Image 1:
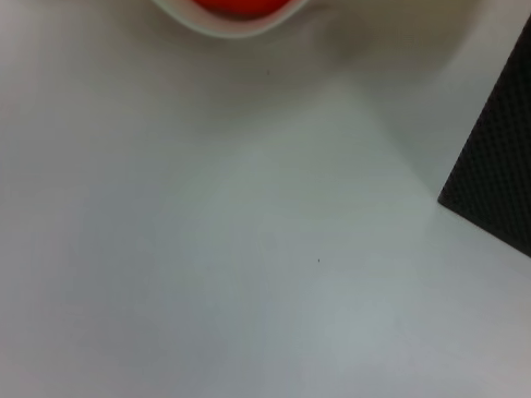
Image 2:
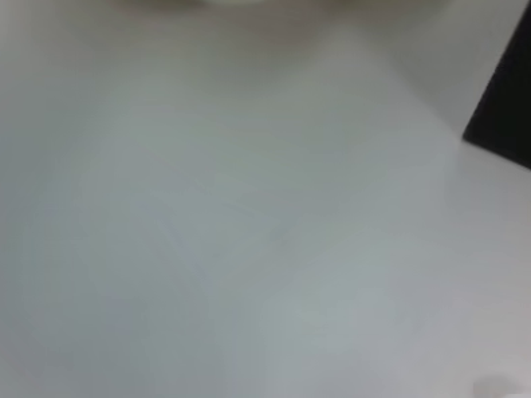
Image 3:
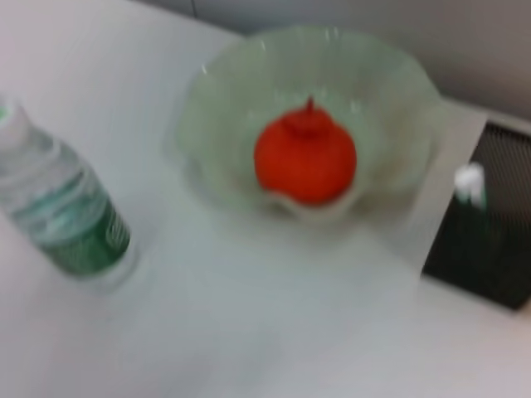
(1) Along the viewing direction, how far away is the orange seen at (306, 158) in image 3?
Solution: 38.4 centimeters
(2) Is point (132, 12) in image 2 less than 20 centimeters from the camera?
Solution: no
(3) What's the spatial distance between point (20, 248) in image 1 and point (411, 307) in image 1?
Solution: 13.3 centimeters
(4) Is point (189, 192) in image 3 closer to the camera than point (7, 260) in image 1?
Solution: no
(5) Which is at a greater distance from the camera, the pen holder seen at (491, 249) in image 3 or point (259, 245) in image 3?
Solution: point (259, 245) in image 3
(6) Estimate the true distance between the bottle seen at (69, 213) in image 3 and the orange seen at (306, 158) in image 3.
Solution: 17.3 centimeters
